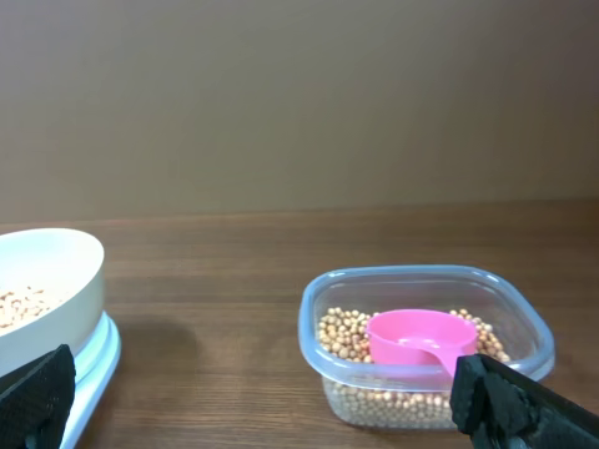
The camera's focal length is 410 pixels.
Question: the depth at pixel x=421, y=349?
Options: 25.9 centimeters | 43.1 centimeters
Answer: 25.9 centimeters

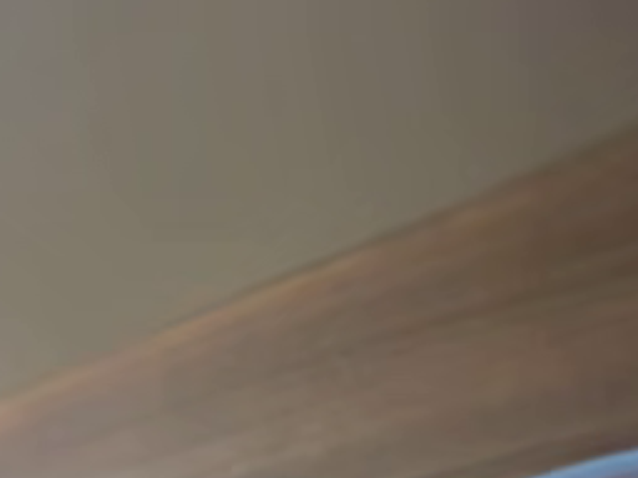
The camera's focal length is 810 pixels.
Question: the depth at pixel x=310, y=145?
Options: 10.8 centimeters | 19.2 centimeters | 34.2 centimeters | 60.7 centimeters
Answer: 60.7 centimeters

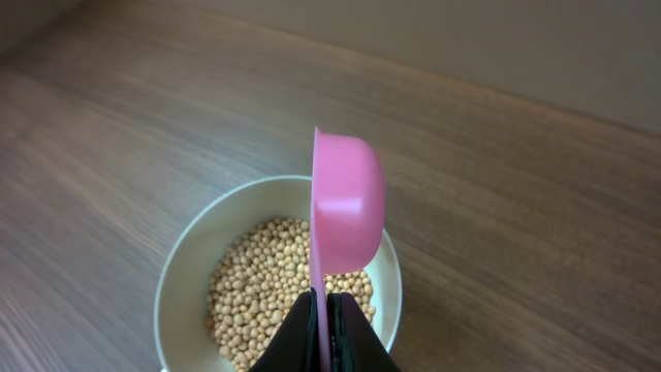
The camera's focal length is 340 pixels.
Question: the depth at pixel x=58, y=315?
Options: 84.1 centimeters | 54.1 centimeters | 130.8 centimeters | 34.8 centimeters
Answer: 34.8 centimeters

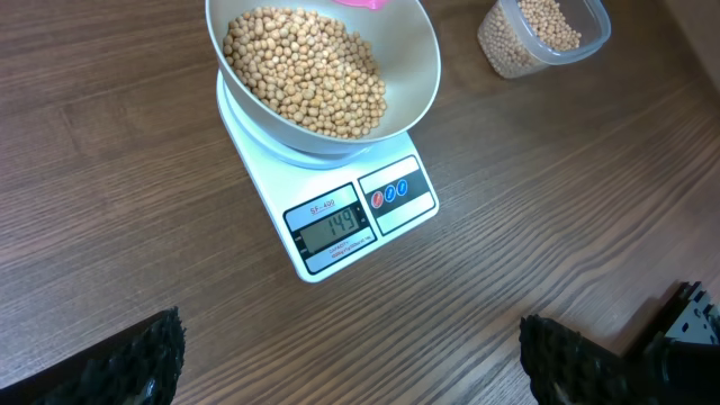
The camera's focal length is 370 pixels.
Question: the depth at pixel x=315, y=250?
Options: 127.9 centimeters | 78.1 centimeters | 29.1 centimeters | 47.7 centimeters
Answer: 29.1 centimeters

